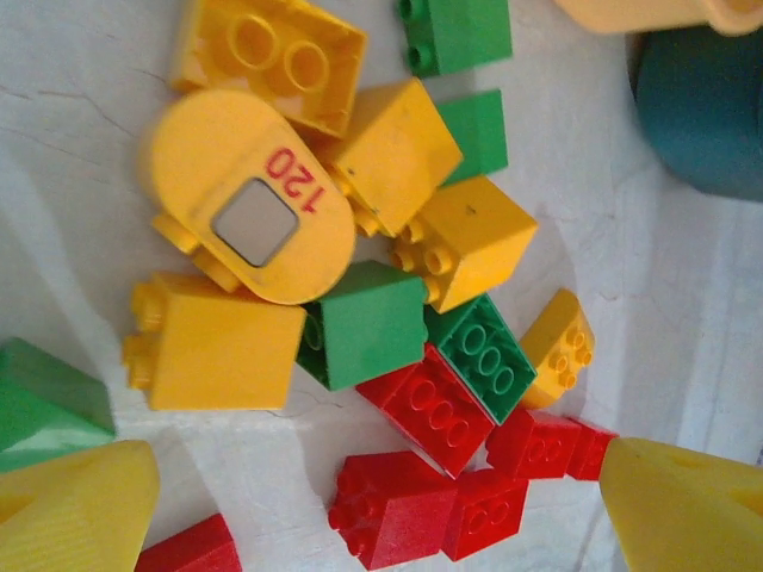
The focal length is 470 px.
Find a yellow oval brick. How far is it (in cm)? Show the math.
Position in the image: (250, 197)
Endpoints: (161, 119), (336, 279)
Apparent span = √((336 - 161)² + (279 - 119)²) = 237 px
Real span ≈ 6.2 cm
Distance from the camera = focal length · real span / apparent span = 470 · 6.2 / 237 = 12.3 cm
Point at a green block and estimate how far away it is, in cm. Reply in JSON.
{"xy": [364, 323], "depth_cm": 15.1}
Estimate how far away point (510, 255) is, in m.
0.17
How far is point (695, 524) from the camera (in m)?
0.07
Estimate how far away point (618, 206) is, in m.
0.27
